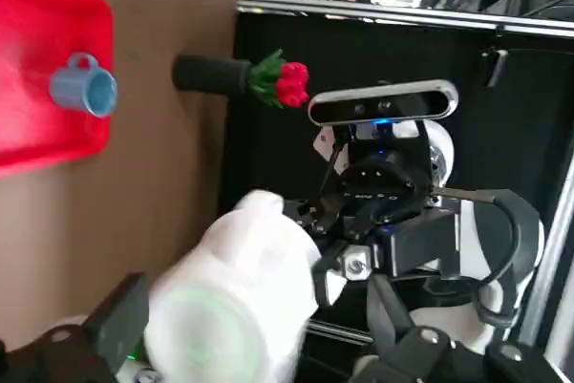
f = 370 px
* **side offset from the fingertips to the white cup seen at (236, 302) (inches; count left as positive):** +0.5
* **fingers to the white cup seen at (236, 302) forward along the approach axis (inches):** 0.8
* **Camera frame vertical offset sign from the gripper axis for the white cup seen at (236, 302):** down
